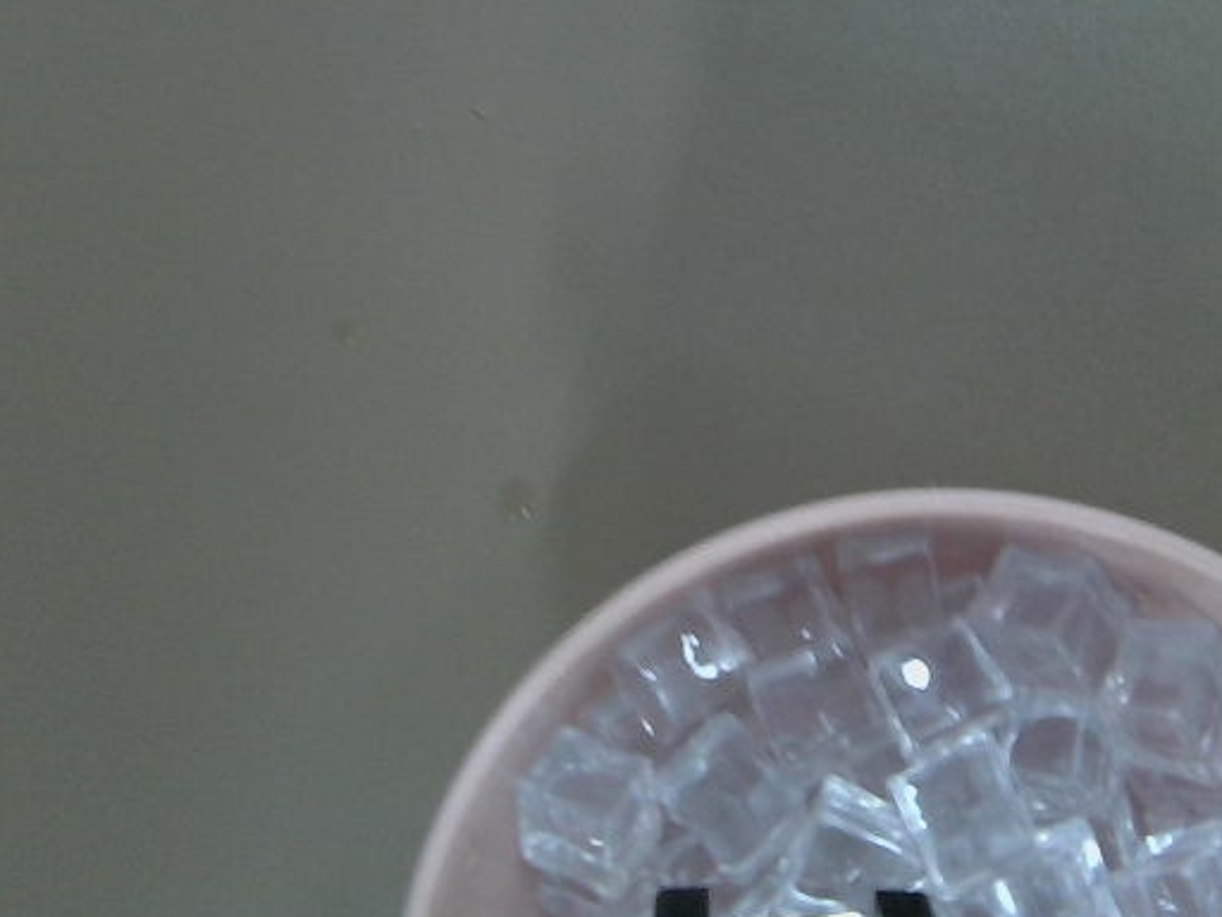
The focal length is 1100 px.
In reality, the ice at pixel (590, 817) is 3.1 centimetres wide.
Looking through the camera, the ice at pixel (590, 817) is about 23.2 centimetres away.
